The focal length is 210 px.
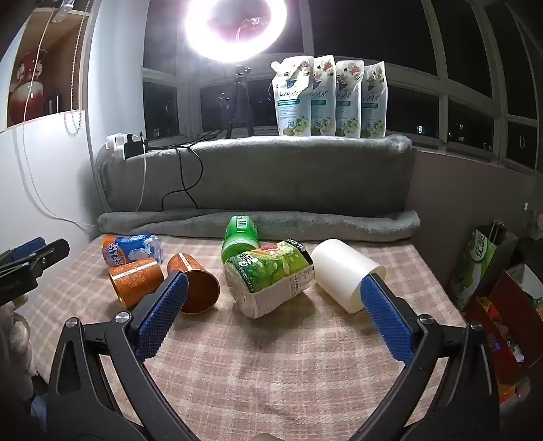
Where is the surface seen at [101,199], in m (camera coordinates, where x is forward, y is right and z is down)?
(0.516, -0.567, -0.048)

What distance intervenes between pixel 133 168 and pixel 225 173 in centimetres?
26.6

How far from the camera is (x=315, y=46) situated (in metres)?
0.873

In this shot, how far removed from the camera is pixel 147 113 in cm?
79.7

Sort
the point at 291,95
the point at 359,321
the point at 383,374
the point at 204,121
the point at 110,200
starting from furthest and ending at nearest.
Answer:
the point at 204,121 > the point at 110,200 > the point at 291,95 > the point at 359,321 > the point at 383,374

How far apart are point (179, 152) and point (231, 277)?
0.324 meters

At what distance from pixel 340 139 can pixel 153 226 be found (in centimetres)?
47.1

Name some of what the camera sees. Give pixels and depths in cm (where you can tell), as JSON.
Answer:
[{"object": "blue-orange can", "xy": [130, 249], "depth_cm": 31.6}, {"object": "clear green-labelled bottle", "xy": [240, 235]}, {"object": "white cup", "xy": [346, 273], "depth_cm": 23.6}]

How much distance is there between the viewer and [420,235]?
435mm

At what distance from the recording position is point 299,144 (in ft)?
1.297

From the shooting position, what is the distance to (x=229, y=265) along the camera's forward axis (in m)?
0.242

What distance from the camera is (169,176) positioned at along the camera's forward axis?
1.474 ft

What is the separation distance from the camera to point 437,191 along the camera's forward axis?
386mm

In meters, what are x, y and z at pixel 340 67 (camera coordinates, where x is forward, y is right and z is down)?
(0.430, 0.178, -0.386)

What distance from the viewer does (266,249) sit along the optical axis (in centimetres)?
26.5

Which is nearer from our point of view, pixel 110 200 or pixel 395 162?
pixel 395 162

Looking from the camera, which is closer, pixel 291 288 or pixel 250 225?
pixel 291 288

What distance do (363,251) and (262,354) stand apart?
10.45 inches
